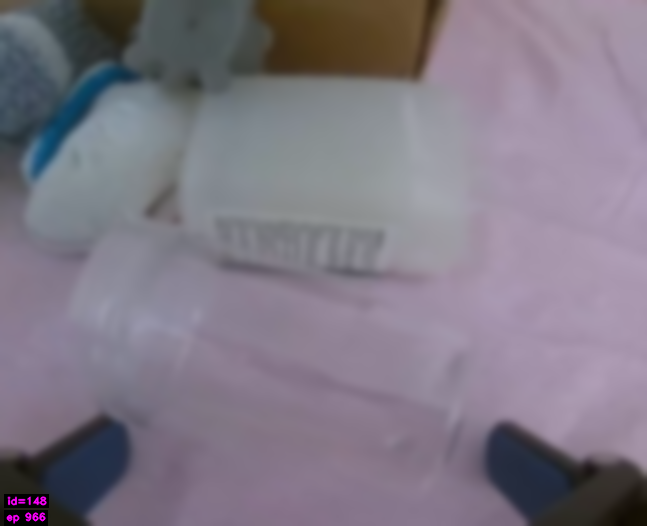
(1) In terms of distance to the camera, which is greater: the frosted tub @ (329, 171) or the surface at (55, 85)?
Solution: the surface at (55, 85)
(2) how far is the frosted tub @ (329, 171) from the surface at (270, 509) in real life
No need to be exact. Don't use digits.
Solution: nine centimetres
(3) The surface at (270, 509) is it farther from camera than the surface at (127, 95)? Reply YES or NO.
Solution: NO
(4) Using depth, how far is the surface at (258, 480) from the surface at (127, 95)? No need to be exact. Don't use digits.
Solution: thirteen centimetres
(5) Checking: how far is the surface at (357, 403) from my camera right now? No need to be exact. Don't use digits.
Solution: thirteen centimetres
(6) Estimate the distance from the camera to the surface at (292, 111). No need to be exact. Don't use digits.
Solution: seventeen centimetres
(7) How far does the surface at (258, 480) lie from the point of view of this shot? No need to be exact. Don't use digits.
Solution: fourteen centimetres
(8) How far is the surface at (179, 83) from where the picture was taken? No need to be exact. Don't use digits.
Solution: seventeen centimetres
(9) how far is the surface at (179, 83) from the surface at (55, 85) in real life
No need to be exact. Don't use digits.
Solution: six centimetres
